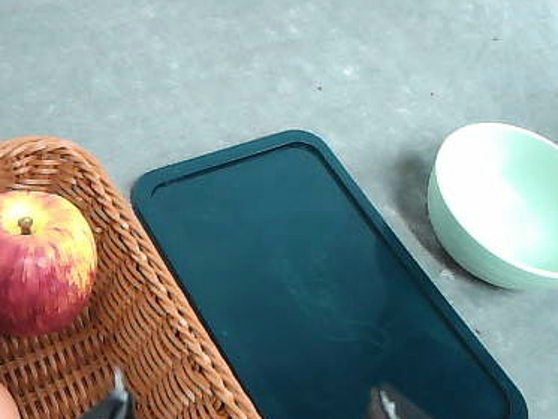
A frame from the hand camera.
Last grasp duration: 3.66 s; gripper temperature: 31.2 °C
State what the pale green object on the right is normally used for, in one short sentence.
It is normally used for holding or serving food.
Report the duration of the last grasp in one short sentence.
The last grasp lasted 3.66 s.
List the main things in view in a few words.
Apple, wicker basket, dark teal tray, mint green bowl
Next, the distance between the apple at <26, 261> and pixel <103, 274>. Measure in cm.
Between the apple at <26, 261> and pixel <103, 274>, the distance is 6.3 centimetres.
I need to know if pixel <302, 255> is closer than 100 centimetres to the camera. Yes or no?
yes
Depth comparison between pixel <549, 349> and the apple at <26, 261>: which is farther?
Looking at pixel <549, 349> and the apple at <26, 261>, the one further back is pixel <549, 349>.
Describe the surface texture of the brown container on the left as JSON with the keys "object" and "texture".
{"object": "brown container", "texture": "woven"}
